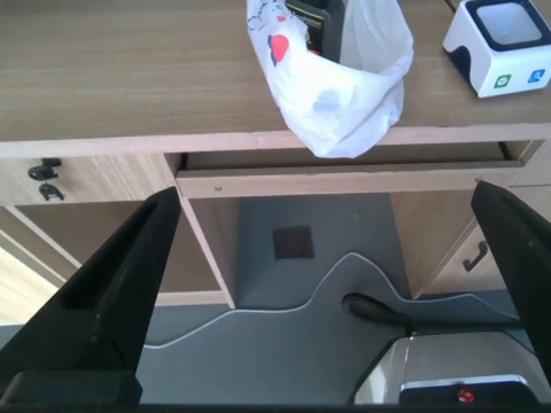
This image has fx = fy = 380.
Along the viewing direction, how far away is point column 124, row 353? Measure in mm. No need to be exact. Tell me briefly. The camera is 91 mm from point column 124, row 353.
Please identify which of point column 535, row 328 and point column 309, row 251 is nearest the camera. Tell me briefly. Point column 535, row 328 sits closer.
I'm wondering how far point column 111, row 23 is from point column 299, row 155. Measure in mm. No need to be exact. Tell me briefly. About 344 mm.
200 mm: is point column 340, row 96 farther than that from the camera? (Y/N) Y
